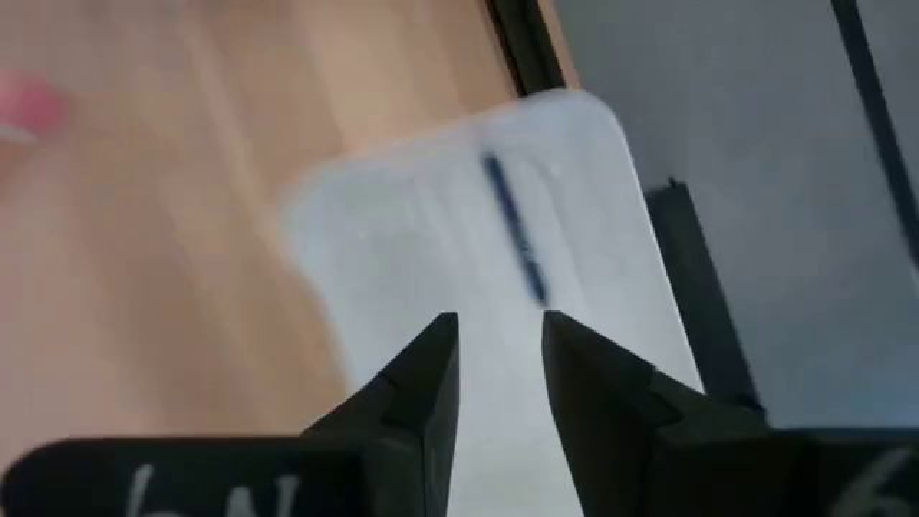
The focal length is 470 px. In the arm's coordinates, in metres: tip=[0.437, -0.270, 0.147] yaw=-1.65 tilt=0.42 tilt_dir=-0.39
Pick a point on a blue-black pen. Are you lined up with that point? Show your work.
Blue-black pen: pixel (493, 165)
Where the gripper would land: (443, 301)
Gap right in the image ≈ 0.025 m
Gap up in the image ≈ 0.074 m
Image right, in the arm's axes = (cos(yaw), sin(yaw)) = (cos(-1.65), sin(-1.65)) = (-0.079, -0.997)
Image up, in the arm's axes = (-sin(yaw), cos(yaw)) = (0.997, -0.079)
Move = gap right * image right + gap up * image up = 0.025 * (-0.079, -0.997) + 0.074 * (0.997, -0.079) = (0.072, -0.031) m
Goal = tip + move = (0.437, -0.270) + (0.072, -0.031) = (0.509, -0.301) m
Distance to move = sqrt(0.072^2 + (-0.031)^2) = 0.078 m
Lined up (within 0.02 m)? 0.078 >= 0.02, so no
